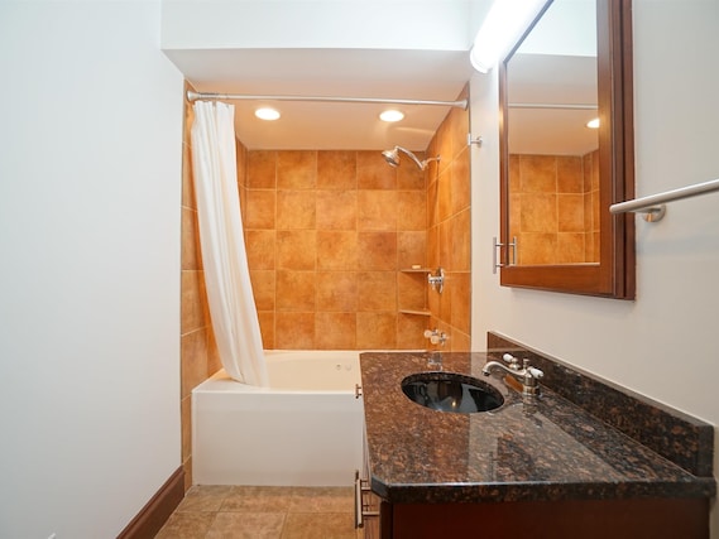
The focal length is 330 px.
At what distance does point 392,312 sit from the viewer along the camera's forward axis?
110 inches

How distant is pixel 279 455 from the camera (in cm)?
181

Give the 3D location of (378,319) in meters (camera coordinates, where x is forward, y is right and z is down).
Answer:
(2.78, 0.16, 0.43)

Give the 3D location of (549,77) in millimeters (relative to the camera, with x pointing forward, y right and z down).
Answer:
(1040, 607, -615)

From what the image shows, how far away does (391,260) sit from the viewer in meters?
2.79

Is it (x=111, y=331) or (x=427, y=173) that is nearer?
(x=111, y=331)

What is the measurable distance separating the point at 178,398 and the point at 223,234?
89cm

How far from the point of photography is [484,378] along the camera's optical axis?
1072 millimetres

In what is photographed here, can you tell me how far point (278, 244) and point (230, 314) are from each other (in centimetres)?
102

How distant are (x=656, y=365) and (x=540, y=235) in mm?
526

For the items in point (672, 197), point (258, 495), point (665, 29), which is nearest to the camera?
point (672, 197)

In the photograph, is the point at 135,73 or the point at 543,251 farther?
the point at 135,73

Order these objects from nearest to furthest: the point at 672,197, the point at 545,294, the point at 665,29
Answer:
the point at 672,197 → the point at 665,29 → the point at 545,294

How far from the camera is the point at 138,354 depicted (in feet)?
4.50

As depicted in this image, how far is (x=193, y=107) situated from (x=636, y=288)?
7.00 ft

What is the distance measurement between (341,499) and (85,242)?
1.66 m

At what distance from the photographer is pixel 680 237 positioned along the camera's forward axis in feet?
1.99

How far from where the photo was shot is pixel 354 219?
2782mm

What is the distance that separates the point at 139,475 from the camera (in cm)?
138

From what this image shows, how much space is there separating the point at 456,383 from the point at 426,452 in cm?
54

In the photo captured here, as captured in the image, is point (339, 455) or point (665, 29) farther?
point (339, 455)

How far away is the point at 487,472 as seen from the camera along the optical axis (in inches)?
21.8

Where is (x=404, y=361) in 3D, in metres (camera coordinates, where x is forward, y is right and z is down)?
(1.24, 0.17, 0.35)
